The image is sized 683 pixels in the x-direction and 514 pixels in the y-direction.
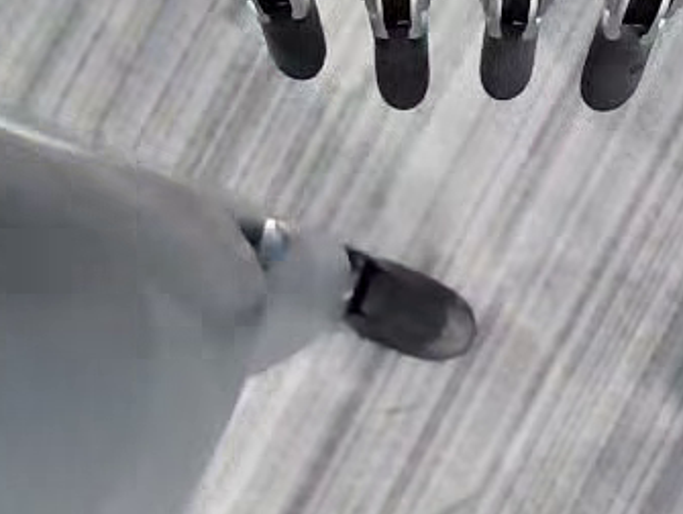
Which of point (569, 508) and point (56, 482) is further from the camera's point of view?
point (569, 508)

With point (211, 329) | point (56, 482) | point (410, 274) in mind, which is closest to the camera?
point (56, 482)

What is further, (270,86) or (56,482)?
(270,86)

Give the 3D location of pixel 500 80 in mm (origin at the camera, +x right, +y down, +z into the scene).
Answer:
(36, -39, 140)

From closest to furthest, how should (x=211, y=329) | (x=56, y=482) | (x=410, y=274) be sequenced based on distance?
(x=56, y=482) → (x=211, y=329) → (x=410, y=274)

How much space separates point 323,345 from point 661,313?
12.51 inches

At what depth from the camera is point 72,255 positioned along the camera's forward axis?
4.49 inches

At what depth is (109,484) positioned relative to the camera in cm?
11.5

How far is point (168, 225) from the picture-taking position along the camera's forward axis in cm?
15.5

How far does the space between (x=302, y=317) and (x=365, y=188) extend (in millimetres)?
272

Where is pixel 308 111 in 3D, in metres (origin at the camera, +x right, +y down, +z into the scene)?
(-0.025, -0.125, 0.566)

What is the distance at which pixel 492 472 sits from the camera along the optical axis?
529 mm

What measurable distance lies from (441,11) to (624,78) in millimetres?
500

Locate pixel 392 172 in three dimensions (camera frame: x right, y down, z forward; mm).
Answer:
(48, -75, 561)

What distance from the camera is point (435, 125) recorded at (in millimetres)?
567

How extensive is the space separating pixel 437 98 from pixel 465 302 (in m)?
0.185

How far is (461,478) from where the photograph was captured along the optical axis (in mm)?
528

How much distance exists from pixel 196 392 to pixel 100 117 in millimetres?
464

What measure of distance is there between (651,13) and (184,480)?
0.449 feet

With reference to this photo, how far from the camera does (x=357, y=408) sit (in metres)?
0.536

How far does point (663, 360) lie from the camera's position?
21.36 inches

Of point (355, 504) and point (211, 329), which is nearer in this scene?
point (211, 329)

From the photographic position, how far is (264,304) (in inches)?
8.53
